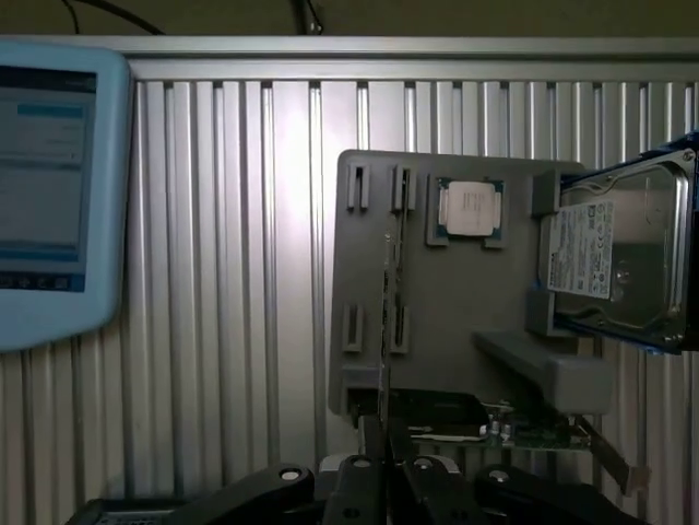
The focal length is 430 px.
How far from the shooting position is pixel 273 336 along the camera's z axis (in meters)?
0.358

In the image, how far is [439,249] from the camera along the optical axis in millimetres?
350

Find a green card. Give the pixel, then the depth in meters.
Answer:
[524, 436], 0.287 meters

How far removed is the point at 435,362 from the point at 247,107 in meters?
0.260

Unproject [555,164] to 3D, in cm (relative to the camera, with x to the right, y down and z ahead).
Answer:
(17.0, -8.5, 35.2)

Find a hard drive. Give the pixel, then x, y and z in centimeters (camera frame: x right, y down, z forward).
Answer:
[617, 257], at (15.8, -0.6, 25.1)

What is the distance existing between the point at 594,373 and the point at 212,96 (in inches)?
13.21

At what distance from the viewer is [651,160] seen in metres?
0.232

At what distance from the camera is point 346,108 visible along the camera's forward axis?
14.02 inches

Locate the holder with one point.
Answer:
[459,307]

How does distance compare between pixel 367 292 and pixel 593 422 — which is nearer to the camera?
pixel 367 292

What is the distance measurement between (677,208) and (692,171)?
1.8cm

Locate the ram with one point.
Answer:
(384, 317)

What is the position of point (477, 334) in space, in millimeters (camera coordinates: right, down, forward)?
(104, 53, 345)

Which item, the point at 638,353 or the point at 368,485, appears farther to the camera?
the point at 638,353

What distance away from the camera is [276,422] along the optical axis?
36.0 centimetres

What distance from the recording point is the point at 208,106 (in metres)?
0.351

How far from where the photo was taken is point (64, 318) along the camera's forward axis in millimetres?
311

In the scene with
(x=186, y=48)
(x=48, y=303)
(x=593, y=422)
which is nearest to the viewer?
(x=48, y=303)

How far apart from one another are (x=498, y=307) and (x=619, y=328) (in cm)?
10.9

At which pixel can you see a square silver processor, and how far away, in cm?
(470, 207), 33.8 cm

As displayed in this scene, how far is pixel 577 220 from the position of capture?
11.50 inches

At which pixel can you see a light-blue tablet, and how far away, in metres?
[49,186], 0.316 metres
